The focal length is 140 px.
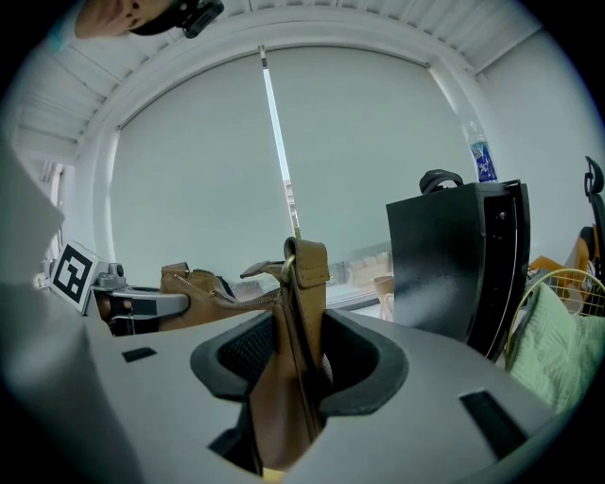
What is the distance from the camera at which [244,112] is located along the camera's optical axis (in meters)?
0.691

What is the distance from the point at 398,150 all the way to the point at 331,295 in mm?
1125

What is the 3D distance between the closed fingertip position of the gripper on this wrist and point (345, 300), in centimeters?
96.3

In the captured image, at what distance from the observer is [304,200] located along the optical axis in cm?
74.1

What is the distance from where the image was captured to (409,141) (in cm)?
70.0

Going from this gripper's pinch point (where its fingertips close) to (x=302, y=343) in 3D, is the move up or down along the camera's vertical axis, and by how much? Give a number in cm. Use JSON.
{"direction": "down", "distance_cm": 2.2}

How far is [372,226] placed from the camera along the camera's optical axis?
29.56 inches

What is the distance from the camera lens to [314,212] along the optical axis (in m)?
0.746

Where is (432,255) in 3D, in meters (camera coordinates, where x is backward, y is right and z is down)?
(-0.321, 0.374, 0.045)

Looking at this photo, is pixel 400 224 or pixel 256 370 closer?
pixel 256 370

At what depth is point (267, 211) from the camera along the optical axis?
764 mm

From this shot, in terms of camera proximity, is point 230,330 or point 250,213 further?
point 250,213

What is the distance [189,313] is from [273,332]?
140 millimetres

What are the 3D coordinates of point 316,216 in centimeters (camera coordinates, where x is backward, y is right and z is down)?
(-74.8, 8.0, -12.3)

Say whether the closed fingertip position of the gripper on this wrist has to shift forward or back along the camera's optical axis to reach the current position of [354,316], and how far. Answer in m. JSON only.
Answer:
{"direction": "back", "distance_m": 0.019}

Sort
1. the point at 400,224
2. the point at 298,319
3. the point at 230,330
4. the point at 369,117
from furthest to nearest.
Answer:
the point at 369,117
the point at 400,224
the point at 298,319
the point at 230,330

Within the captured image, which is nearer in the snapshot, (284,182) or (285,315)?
(285,315)

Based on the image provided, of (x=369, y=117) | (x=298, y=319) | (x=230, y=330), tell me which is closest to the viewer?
(x=230, y=330)

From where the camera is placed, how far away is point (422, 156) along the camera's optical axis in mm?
708

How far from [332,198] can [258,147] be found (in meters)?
0.513

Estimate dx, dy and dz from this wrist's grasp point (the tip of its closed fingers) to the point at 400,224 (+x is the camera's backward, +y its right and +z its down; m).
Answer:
(-0.338, 0.358, -0.108)

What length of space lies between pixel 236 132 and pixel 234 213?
1.660 feet

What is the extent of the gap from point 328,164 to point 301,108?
41.9 centimetres

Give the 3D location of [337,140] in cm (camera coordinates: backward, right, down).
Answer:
(-70.8, 20.5, -57.2)

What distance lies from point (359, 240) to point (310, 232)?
0.279m

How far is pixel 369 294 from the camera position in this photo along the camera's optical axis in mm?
923

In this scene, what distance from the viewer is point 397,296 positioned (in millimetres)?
515
